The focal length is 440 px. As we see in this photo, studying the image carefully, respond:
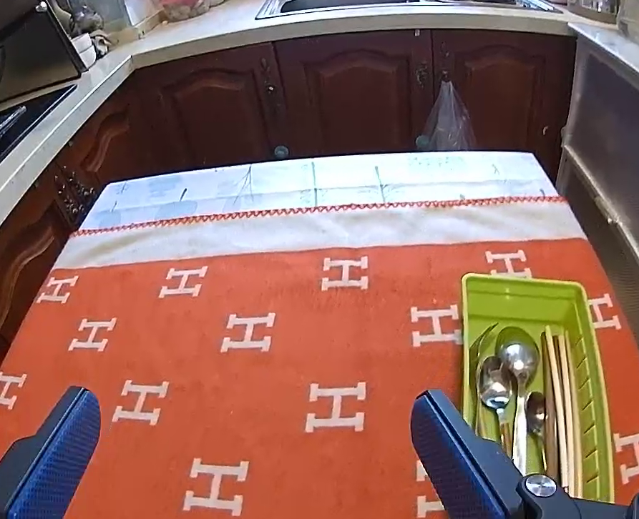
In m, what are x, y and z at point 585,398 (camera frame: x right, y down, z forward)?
(0.236, 0.115, 0.316)

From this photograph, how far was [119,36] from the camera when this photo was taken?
3.833 ft

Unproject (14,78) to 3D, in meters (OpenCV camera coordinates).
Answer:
(-0.848, -0.536, 0.953)

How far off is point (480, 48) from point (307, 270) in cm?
88.0

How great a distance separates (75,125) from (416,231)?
702mm

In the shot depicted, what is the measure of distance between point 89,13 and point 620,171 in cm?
155.5

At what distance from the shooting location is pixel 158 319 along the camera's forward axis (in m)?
0.463

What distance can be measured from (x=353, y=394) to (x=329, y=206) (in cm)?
27.8

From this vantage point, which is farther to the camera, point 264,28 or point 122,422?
point 264,28

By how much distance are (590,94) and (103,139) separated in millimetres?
1224

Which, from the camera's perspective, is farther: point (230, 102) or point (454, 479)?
point (230, 102)

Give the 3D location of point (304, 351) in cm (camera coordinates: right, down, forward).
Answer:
(-1.4, 8.9, 41.8)

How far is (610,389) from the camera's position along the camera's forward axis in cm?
34.0

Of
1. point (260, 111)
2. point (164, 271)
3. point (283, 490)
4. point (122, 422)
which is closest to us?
point (283, 490)

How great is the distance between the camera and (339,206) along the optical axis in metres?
0.581

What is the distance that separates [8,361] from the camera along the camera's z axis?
430 mm

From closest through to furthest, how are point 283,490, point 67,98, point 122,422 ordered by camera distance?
point 283,490, point 122,422, point 67,98

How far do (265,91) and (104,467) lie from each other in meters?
1.014

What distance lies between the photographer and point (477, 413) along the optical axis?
342mm

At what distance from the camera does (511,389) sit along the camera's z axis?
350 mm

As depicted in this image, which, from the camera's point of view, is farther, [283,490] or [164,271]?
[164,271]

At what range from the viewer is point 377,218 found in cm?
55.2

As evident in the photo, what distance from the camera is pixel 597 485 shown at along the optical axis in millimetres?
253
